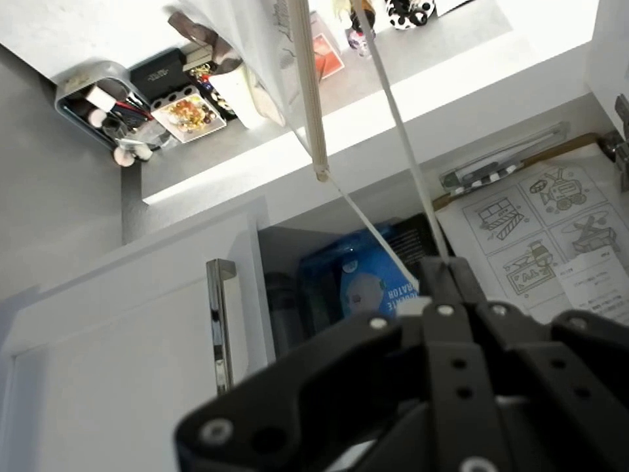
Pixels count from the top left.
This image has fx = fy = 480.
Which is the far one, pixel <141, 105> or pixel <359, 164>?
pixel <141, 105>
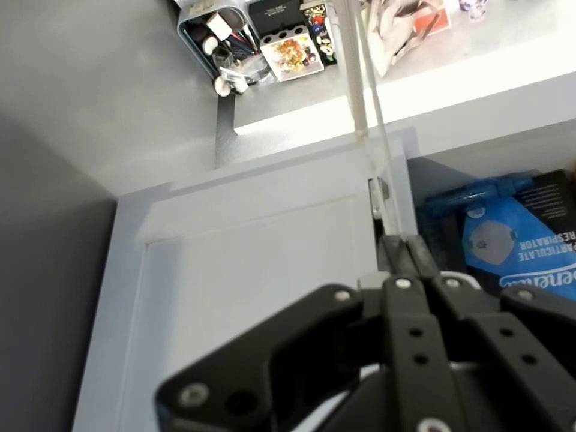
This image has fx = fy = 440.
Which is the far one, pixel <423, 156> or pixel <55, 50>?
pixel <55, 50>
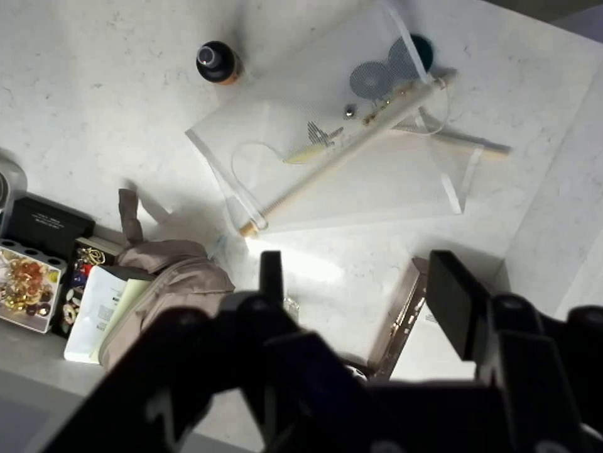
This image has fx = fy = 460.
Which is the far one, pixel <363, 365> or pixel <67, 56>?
pixel <363, 365>
